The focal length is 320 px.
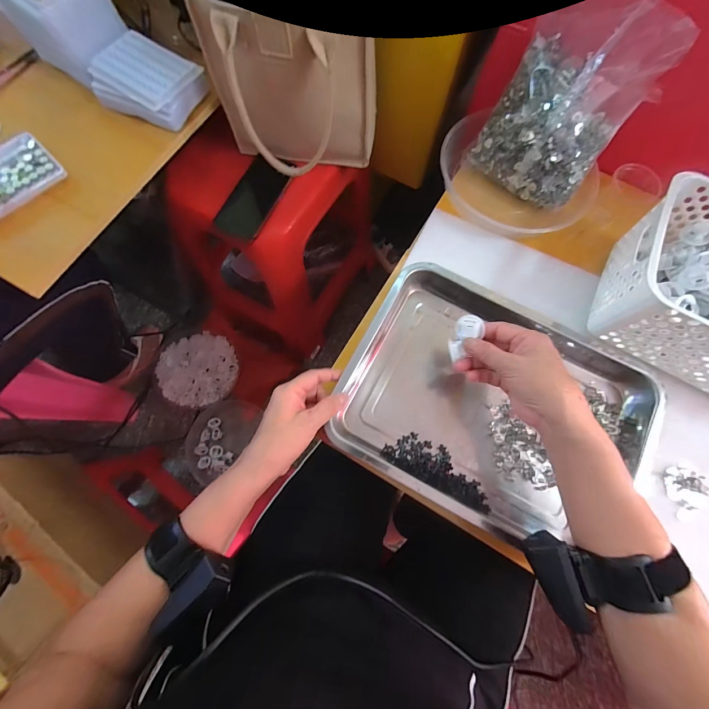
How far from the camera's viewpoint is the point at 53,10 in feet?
1.475

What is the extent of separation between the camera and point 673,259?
0.429m

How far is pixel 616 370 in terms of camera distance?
0.421 m

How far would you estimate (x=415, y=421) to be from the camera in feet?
1.359

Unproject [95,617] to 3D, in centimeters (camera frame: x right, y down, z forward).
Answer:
(-22.0, 22.3, 26.8)

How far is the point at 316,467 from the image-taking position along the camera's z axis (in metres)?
0.486

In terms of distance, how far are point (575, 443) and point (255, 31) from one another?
0.576 meters

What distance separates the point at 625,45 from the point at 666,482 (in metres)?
0.542

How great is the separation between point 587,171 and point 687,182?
0.111 meters

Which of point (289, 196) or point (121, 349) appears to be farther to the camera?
point (121, 349)

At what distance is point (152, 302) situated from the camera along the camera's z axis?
108.8cm

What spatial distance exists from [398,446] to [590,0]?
59.4 cm

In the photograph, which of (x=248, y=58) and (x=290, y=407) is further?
(x=248, y=58)

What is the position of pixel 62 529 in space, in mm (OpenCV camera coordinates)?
(-439, 264, 476)

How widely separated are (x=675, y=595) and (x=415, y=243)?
460mm

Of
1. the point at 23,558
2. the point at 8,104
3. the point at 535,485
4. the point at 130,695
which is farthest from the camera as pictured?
the point at 8,104

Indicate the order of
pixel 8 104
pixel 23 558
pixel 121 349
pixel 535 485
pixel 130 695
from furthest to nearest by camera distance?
pixel 121 349, pixel 8 104, pixel 23 558, pixel 535 485, pixel 130 695

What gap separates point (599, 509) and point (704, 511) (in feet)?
0.803

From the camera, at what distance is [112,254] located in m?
1.086

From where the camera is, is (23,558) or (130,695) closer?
(130,695)

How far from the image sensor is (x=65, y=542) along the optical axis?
0.466 metres

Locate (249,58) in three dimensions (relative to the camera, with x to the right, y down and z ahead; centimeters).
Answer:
(-13.7, -38.6, 41.3)

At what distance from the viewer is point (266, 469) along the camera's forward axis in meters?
0.325
